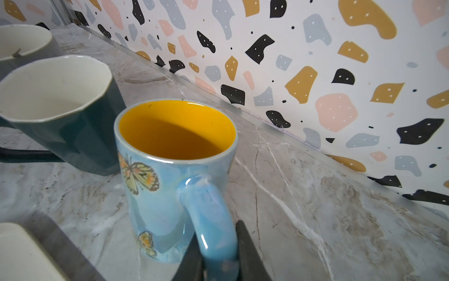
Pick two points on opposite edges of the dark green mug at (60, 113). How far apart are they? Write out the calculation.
Real size ~ 10.6 cm
Opposite edges: (56, 161), (66, 55)
Size in the image = sqrt((66 - 56)**2 + (161 - 55)**2) = 106 px
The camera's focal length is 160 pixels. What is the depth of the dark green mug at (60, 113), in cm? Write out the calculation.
Distance = focal length * real size / size in the image = 160 * 10.6 / 106 = 16.0 cm
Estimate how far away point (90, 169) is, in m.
0.176
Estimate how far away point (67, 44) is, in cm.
36.9
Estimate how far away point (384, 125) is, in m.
0.216
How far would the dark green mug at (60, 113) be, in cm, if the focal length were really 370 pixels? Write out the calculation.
Distance = focal length * real size / size in the image = 370 * 10.6 / 106 = 37.0 cm
